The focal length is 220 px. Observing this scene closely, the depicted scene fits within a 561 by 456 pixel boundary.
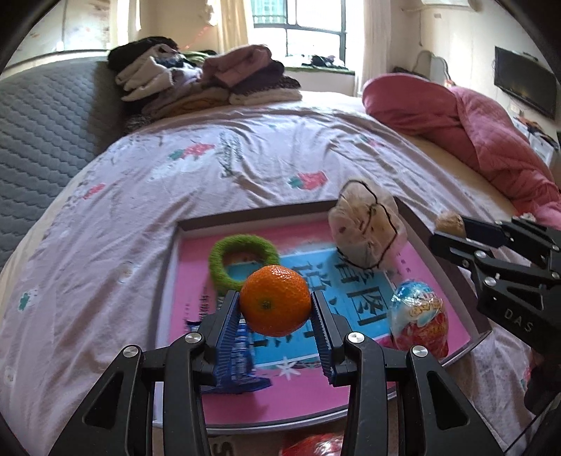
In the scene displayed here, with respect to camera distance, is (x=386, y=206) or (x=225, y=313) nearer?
(x=225, y=313)

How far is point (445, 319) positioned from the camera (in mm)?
120

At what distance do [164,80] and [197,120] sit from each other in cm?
46.0

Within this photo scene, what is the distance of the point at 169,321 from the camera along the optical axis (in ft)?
0.585

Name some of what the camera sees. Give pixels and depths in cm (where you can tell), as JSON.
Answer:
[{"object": "tied plastic bag", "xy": [365, 232], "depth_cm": 21.2}, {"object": "blue snack packet", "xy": [238, 354], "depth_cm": 13.5}, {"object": "bed", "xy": [245, 158], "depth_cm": 41.6}, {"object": "tray", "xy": [422, 252], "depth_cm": 22.4}, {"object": "foil egg", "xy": [419, 321], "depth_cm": 12.4}, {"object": "green ring", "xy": [243, 261]}]

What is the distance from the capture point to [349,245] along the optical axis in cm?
21.6

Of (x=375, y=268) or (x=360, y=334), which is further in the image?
(x=375, y=268)

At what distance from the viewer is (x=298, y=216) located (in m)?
0.271

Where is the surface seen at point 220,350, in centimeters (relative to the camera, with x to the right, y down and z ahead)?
(-2.1, 4.1, 7.1)

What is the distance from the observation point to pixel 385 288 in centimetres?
20.1

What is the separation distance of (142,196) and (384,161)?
48.7 cm

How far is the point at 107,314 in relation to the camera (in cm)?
17.5

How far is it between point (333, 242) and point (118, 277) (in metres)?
0.267

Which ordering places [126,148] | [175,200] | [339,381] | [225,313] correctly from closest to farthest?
1. [339,381]
2. [225,313]
3. [175,200]
4. [126,148]

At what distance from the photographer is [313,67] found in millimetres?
2045

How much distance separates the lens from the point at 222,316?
0.089 metres

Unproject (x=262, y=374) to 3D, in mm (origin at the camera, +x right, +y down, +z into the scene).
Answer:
(-12, 106, 147)

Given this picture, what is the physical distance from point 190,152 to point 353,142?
39.9 centimetres
